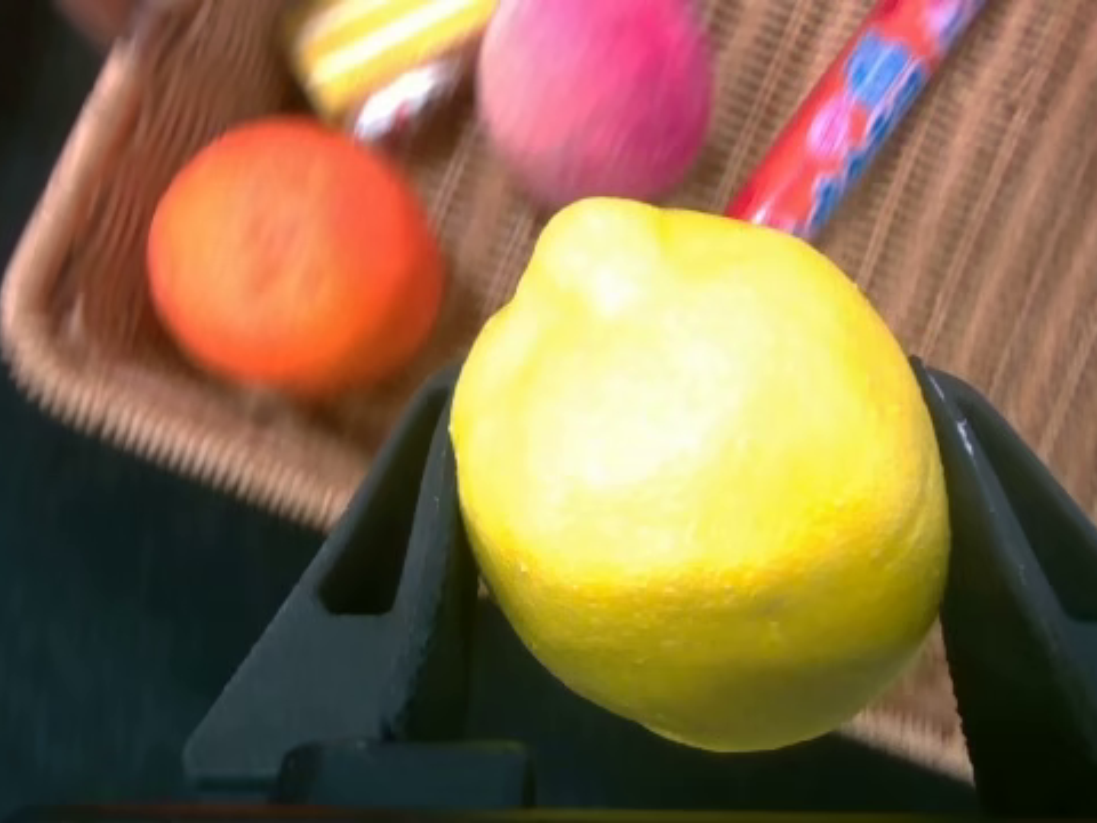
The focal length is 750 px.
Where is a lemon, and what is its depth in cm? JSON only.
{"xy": [705, 490], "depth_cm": 8.1}
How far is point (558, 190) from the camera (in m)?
0.21
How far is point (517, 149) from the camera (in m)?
0.21
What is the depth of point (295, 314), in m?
0.18
